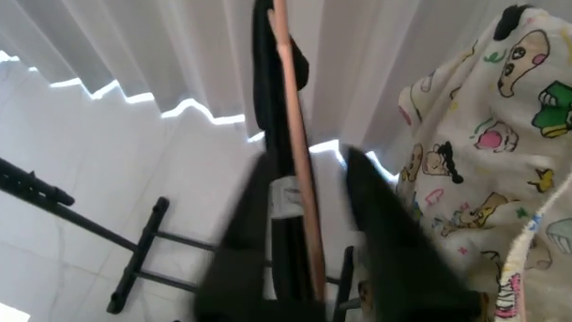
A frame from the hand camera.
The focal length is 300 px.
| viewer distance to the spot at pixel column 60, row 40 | 45.2 inches. |
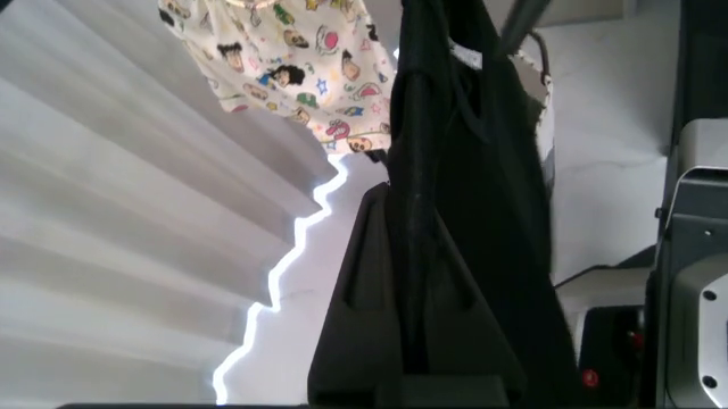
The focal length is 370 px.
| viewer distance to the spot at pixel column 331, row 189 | 63.7 inches. |
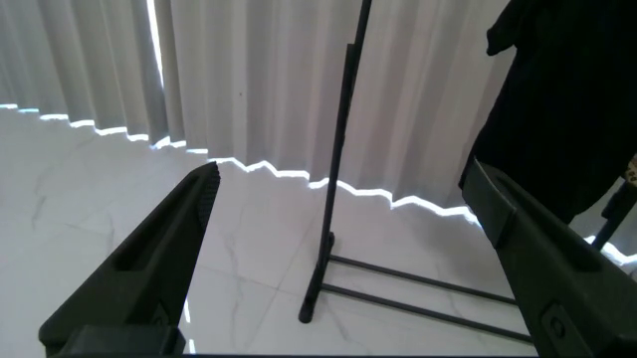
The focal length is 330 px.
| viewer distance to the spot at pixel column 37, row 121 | 71.3 inches. |
